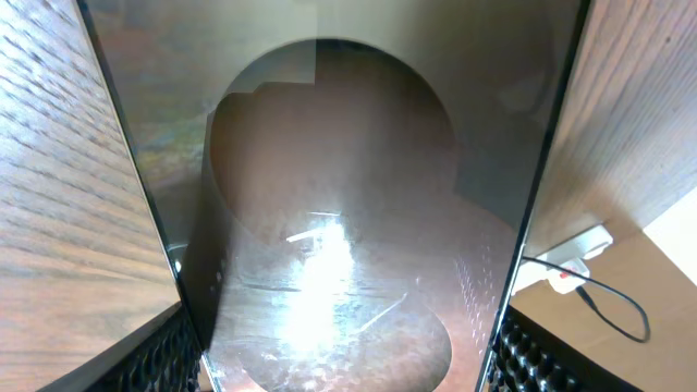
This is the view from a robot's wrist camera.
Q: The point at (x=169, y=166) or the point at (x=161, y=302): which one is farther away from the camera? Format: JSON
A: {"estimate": "point at (x=161, y=302)"}
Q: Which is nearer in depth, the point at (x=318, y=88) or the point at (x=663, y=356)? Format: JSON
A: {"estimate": "point at (x=318, y=88)"}
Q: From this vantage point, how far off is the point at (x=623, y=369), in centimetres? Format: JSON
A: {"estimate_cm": 77.9}
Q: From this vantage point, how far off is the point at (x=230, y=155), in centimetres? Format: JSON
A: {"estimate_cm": 7.0}
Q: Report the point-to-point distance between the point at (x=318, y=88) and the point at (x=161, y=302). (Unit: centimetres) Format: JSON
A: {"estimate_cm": 16.3}
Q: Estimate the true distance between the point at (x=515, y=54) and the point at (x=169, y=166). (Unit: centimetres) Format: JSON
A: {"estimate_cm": 6.8}
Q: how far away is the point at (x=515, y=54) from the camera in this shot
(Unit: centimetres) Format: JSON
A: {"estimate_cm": 6.1}
